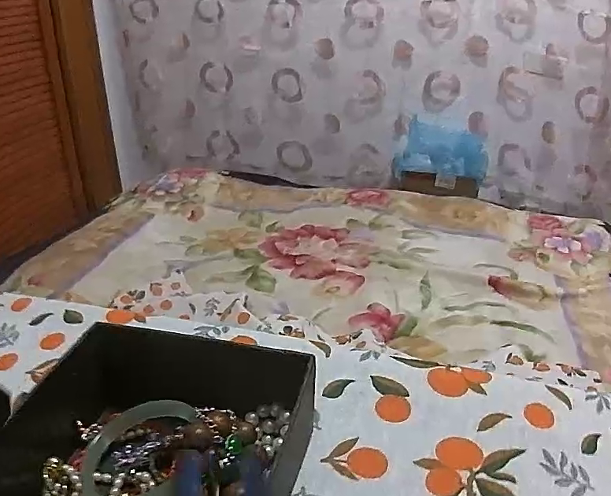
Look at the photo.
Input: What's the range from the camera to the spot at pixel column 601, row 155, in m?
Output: Roughly 1.726 meters
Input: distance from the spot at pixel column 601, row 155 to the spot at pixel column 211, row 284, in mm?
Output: Roughly 1694 millimeters
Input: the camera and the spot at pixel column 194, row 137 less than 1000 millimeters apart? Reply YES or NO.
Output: NO
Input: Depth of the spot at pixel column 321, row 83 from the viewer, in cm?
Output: Roughly 197.2 centimeters
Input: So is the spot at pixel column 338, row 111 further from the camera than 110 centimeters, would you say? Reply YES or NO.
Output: YES
